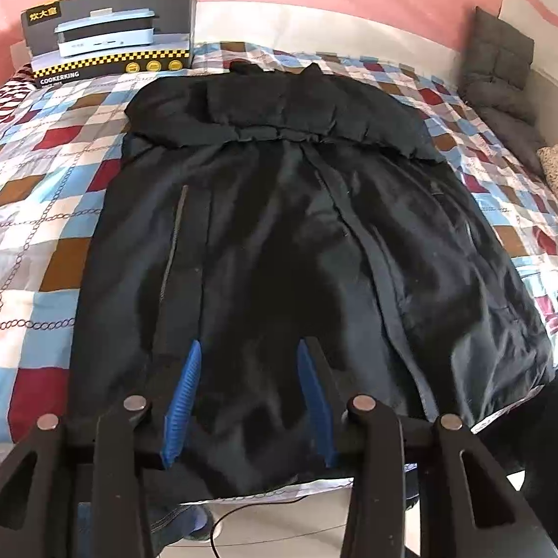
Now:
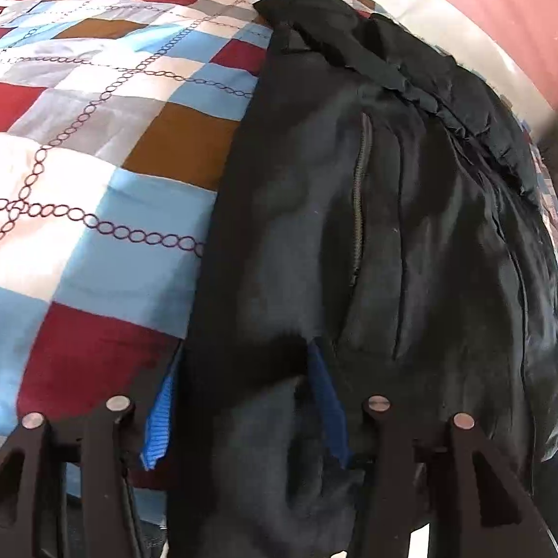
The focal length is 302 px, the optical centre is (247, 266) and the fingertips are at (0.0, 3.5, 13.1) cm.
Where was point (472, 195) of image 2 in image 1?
[292, 202]
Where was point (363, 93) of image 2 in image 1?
[188, 166]
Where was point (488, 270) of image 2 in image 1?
[303, 263]
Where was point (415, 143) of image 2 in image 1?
[234, 185]
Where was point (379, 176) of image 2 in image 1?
[186, 235]
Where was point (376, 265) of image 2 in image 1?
[175, 302]
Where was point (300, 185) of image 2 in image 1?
[119, 271]
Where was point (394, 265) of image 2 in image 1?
[193, 296]
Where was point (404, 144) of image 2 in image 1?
[215, 195]
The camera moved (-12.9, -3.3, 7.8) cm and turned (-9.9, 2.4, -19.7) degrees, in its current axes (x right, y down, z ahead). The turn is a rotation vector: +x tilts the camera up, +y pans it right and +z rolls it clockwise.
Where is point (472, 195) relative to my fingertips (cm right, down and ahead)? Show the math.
In image 1: (292, 202)
Lens distortion: too large to triangulate
Estimated depth ≈ 19.6 cm
Right of the camera ≈ 18.9 cm
Down from the camera ≈ -5.9 cm
From the fingertips = (right, down, depth) − fingertips = (18.9, -5.9, 19.6) − (0.0, 3.5, 13.1) = (18.9, -9.4, 6.5) cm
Between the fingers? no
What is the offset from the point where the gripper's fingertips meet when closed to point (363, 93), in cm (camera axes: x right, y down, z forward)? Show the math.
In image 1: (188, 166)
Lens distortion: too large to triangulate
Estimated depth ≈ 22.5 cm
Right of the camera ≈ 10.5 cm
Down from the camera ≈ -15.6 cm
From the fingertips = (right, down, depth) − fingertips = (10.5, -15.6, 22.5) − (0.0, 3.5, 13.1) = (10.5, -19.1, 9.4) cm
Between the fingers? no
